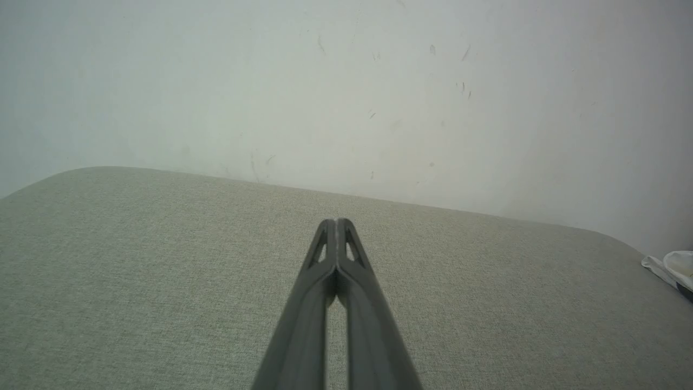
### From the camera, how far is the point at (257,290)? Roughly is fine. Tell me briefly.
Close to 25 centimetres.

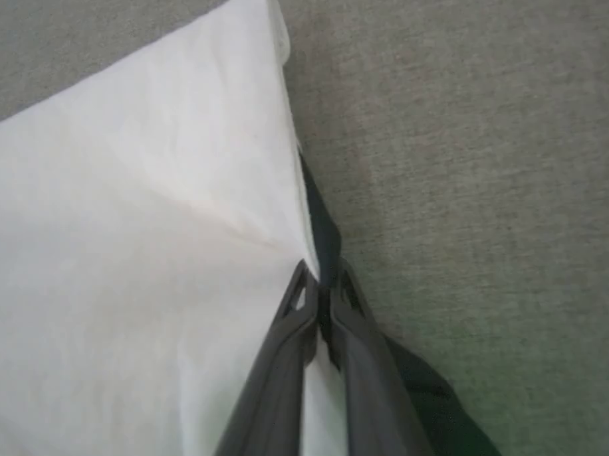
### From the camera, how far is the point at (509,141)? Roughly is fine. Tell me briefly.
Close to 10 centimetres.

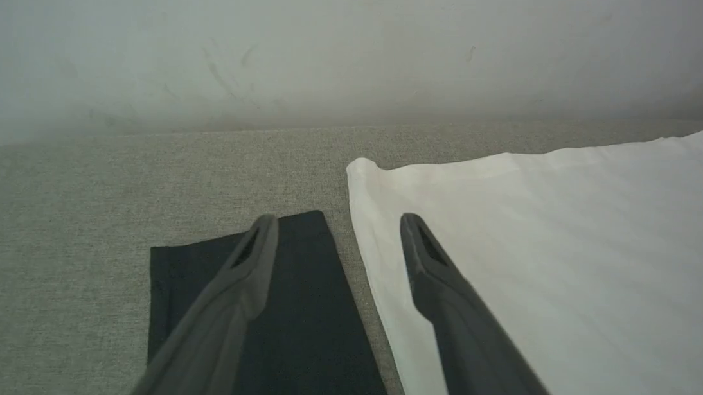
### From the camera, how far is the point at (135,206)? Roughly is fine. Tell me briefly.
Close to 23 centimetres.

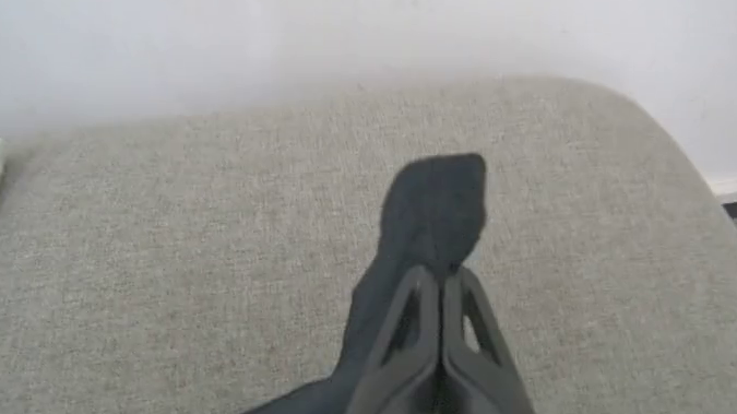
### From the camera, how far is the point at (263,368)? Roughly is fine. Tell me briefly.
Close to 22 centimetres.

